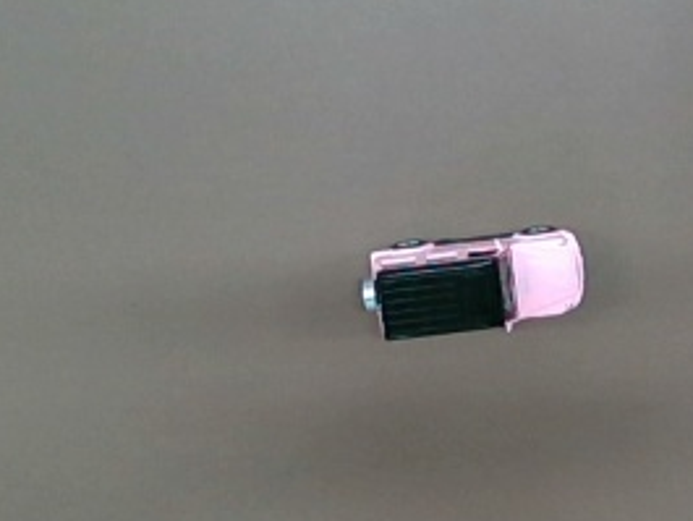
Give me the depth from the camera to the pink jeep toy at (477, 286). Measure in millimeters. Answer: 582 mm
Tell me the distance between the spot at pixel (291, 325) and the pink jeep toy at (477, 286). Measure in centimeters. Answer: 12.9 cm
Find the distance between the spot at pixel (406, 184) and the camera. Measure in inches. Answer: 24.4 in
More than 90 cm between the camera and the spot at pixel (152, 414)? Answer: no
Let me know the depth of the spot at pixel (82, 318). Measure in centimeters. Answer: 66.2 cm
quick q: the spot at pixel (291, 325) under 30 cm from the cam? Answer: no
